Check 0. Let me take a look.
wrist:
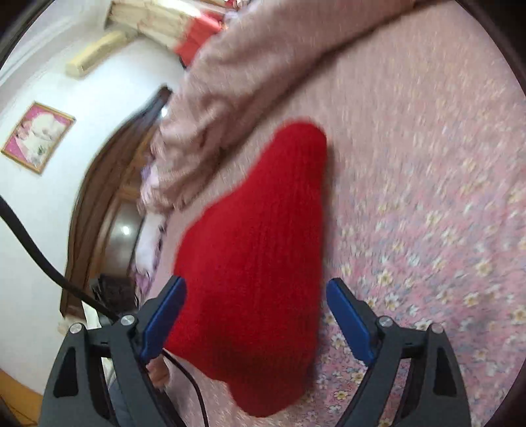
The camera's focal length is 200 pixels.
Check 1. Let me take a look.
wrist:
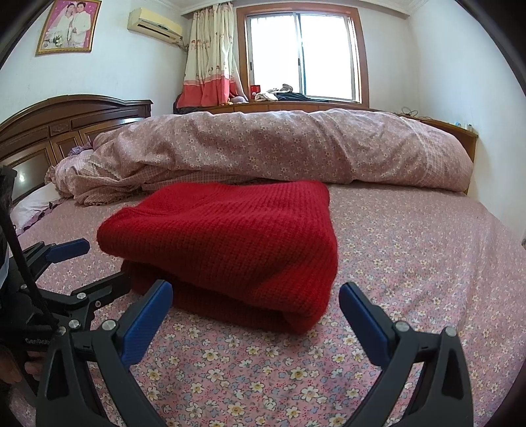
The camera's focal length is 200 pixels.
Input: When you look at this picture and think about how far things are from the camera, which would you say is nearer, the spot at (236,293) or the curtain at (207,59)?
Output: Between the spot at (236,293) and the curtain at (207,59), the one that comes first in depth is the spot at (236,293).
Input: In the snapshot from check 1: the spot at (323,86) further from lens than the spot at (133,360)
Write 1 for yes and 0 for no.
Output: 1
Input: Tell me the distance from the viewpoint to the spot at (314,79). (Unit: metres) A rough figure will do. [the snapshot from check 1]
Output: The range from the camera to the spot at (314,79) is 1.99 m.
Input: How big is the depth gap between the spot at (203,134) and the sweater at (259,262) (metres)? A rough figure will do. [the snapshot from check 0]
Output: Subtracting the depth of the sweater at (259,262) from that of the spot at (203,134) gives 0.25 m.
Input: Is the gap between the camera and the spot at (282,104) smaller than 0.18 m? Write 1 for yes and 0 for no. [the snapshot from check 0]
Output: 0
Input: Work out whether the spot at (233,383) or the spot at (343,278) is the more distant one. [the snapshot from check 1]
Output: Of the spot at (233,383) and the spot at (343,278), the one sitting further away is the spot at (343,278).
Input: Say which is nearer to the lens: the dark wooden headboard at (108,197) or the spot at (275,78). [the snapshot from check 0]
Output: Of the dark wooden headboard at (108,197) and the spot at (275,78), nearest the camera position is the spot at (275,78).
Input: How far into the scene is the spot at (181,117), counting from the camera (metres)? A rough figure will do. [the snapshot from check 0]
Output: The depth of the spot at (181,117) is 0.41 m.
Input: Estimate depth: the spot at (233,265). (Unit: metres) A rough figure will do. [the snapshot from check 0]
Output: The camera sees the spot at (233,265) at a depth of 0.13 m.
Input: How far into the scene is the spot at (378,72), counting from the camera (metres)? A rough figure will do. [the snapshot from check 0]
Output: The spot at (378,72) lies at roughly 0.15 m from the camera.
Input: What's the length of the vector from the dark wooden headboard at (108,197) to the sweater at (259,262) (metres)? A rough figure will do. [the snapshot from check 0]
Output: Taking depth into account, the dark wooden headboard at (108,197) and the sweater at (259,262) are 1.49 m apart.
